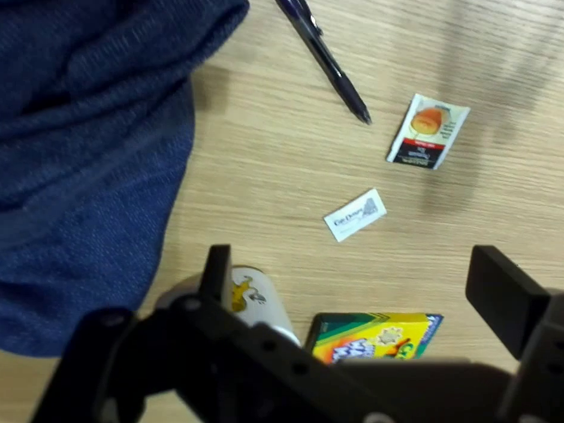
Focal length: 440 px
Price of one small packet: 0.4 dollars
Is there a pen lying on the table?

Yes, there is a pen on the table.

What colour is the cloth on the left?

Dark blue.

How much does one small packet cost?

One small packet costs 0.4 dollars.

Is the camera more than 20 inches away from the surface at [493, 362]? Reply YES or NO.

YES

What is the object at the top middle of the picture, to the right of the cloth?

It is a black pen.

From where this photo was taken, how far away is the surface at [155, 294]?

17.8 inches

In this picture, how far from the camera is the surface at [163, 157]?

13.8 inches

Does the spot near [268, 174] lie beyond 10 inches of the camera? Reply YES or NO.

YES

